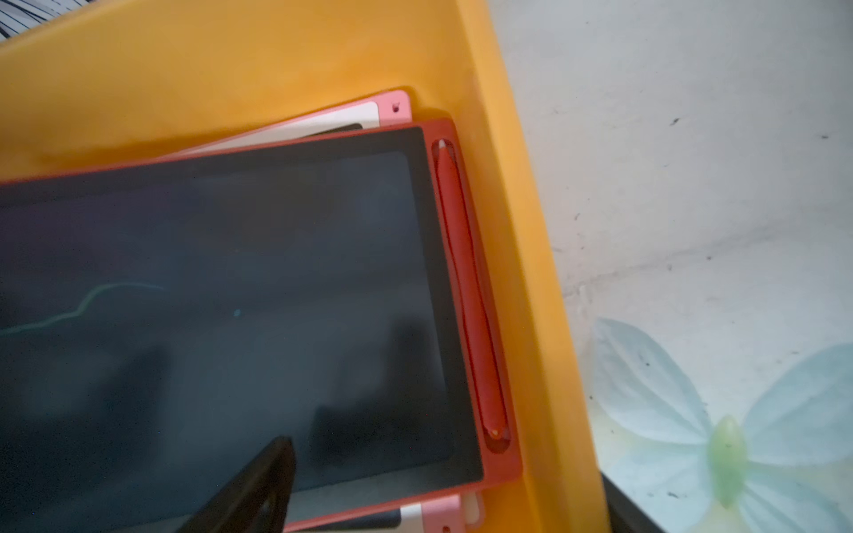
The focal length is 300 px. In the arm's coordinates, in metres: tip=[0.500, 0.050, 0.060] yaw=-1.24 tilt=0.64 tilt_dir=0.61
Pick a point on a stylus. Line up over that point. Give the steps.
Stylus: at (484, 369)
Where the gripper would land: (429, 432)
Error right in the picture ≈ 0.021 m
Error up in the picture ≈ 0.021 m
Picture right, in the arm's axes = (cos(yaw), sin(yaw)) = (cos(-1.24), sin(-1.24)) = (0.325, -0.946)
Picture up, in the arm's axes = (-sin(yaw), cos(yaw)) = (0.946, 0.325)
Move = error right · picture right + error up · picture up = 0.021 · (0.325, -0.946) + 0.021 · (0.946, 0.325) = (0.027, -0.013) m
Target = tip + move = (0.500, 0.050) + (0.027, -0.013) = (0.527, 0.037) m
Length of the move = √(0.027² + (-0.013)²) = 0.030 m
Lined up to begin with (within 0.02 m)? 0.030 ≥ 0.02, so no
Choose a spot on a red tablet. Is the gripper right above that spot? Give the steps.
Red tablet: at (238, 296)
Where the gripper would land: (429, 432)
Error right in the picture ≈ -0.076 m
Error up in the picture ≈ 0.046 m
Picture right, in the arm's axes = (cos(yaw), sin(yaw)) = (cos(-1.24), sin(-1.24)) = (0.325, -0.946)
Picture up, in the arm's axes = (-sin(yaw), cos(yaw)) = (0.946, 0.325)
Move = error right · picture right + error up · picture up = -0.076 · (0.325, -0.946) + 0.046 · (0.946, 0.325) = (0.019, 0.087) m
Target = tip + move = (0.500, 0.050) + (0.019, 0.087) = (0.519, 0.137) m
Length of the move = √(0.019² + 0.087²) = 0.089 m
Lined up (within 0.02 m)? 0.089 ≥ 0.02, so no
